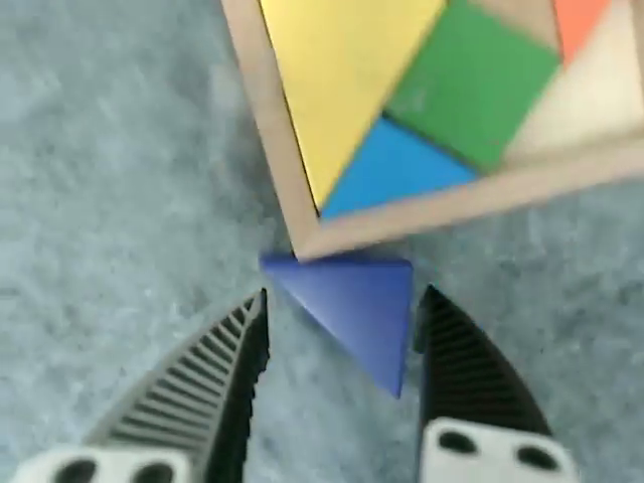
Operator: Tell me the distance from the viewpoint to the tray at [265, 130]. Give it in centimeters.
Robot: 13.1 cm
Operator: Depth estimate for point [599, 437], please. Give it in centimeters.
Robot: 16.1 cm
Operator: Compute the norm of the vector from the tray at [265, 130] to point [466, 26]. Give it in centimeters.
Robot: 6.2 cm
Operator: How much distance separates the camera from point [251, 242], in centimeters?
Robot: 14.7 cm
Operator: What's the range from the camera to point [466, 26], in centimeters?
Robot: 12.3 cm
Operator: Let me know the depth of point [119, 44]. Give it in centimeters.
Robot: 13.5 cm
